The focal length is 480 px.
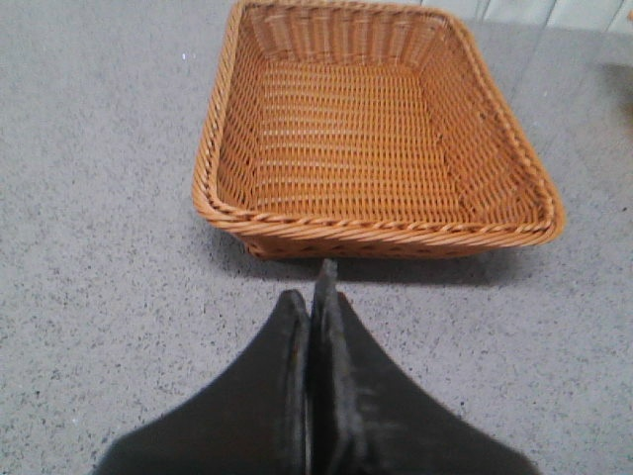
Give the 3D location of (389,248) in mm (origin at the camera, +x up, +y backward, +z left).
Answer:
(-23, -330, -49)

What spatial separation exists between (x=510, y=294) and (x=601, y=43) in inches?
20.19

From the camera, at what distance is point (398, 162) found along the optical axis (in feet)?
1.37

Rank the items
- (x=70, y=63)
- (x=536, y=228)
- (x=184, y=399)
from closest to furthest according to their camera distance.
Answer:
1. (x=184, y=399)
2. (x=536, y=228)
3. (x=70, y=63)

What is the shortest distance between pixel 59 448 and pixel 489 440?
262mm

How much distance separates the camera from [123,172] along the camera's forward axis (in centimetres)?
40.3

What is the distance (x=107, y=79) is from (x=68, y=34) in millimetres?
115

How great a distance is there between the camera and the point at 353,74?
531mm

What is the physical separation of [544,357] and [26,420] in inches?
12.17

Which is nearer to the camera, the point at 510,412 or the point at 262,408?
the point at 262,408

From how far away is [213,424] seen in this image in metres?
0.06

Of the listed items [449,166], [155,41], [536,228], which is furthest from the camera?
[155,41]

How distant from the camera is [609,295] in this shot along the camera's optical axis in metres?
0.36

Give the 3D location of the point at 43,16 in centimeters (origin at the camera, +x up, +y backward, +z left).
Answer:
(23.8, -58.5, 32.8)

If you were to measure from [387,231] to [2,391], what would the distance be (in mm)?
235

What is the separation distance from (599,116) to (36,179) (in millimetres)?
559

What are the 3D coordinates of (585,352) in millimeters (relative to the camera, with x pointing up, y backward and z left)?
(-90, -323, -176)

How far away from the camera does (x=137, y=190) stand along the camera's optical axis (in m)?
0.39

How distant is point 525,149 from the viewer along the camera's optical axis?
0.36 meters

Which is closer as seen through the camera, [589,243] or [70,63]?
[589,243]

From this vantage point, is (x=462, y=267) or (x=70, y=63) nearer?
(x=462, y=267)

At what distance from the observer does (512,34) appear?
674 mm

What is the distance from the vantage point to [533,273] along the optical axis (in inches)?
14.41
